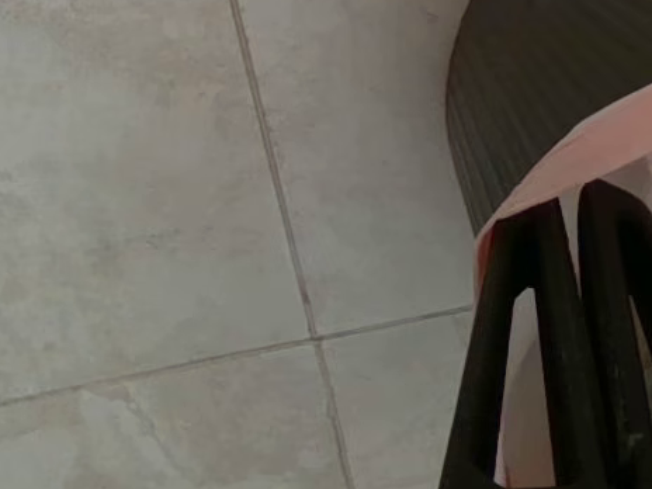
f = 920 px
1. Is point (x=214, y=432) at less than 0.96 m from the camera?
yes
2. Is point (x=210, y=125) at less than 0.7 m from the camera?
yes
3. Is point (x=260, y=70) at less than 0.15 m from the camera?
no
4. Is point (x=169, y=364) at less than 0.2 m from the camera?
no
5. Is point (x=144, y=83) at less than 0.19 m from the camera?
no
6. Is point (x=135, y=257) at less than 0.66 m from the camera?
yes
